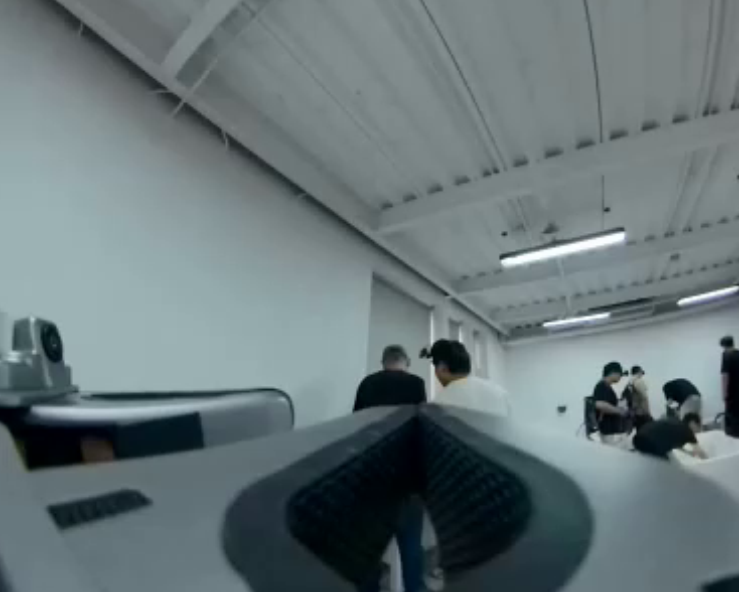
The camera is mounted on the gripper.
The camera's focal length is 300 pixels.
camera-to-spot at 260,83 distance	150.8 cm
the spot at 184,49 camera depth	109.2 cm
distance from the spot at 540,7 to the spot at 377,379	218.4 cm
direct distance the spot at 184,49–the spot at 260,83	49.9 cm
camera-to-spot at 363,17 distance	109.4 cm
